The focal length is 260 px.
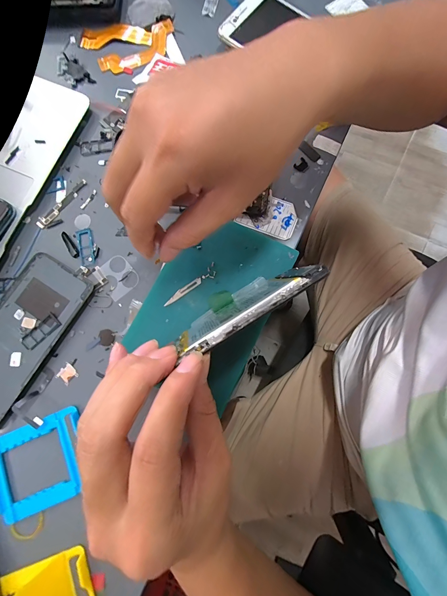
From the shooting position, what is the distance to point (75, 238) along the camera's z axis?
27.0cm

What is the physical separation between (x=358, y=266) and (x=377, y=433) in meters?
0.274

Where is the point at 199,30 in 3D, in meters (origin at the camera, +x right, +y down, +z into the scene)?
(-0.029, -0.316, 0.313)

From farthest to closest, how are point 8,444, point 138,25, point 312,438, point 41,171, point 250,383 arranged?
point 250,383, point 312,438, point 138,25, point 41,171, point 8,444

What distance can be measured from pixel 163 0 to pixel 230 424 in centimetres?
61.1

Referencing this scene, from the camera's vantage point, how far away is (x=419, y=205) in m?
1.033

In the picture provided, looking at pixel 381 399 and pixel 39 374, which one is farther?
pixel 381 399

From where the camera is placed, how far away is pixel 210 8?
0.315 metres

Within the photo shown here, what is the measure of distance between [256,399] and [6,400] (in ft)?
1.233

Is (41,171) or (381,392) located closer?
(41,171)

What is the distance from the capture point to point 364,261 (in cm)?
47.0

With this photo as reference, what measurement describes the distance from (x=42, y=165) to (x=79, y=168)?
35mm

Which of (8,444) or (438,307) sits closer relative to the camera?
(8,444)

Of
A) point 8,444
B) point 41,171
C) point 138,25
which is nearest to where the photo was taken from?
point 8,444

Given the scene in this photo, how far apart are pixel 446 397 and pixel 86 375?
1.120 ft

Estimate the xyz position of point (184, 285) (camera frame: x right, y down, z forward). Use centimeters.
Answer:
(-3.6, -1.1, 24.3)

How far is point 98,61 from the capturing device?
1.005 ft

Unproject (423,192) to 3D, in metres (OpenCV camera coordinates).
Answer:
(0.790, -0.416, 1.045)

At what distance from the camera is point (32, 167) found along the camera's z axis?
0.277 metres

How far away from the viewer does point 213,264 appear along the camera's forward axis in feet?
0.803

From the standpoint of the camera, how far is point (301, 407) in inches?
17.32

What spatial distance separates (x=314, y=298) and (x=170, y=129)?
0.473m

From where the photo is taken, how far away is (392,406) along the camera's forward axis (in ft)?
1.020
